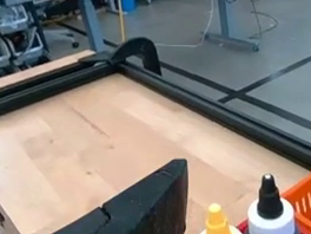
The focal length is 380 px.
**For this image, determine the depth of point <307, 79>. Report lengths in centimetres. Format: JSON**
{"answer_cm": 234.9}

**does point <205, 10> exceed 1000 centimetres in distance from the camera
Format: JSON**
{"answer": false}

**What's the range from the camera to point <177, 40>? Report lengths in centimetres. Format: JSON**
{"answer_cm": 351.5}

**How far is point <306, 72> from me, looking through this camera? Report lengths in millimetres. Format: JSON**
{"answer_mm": 2439}

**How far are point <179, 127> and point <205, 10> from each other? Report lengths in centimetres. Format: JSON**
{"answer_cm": 396.0}

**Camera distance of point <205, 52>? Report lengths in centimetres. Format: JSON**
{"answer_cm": 311.9}

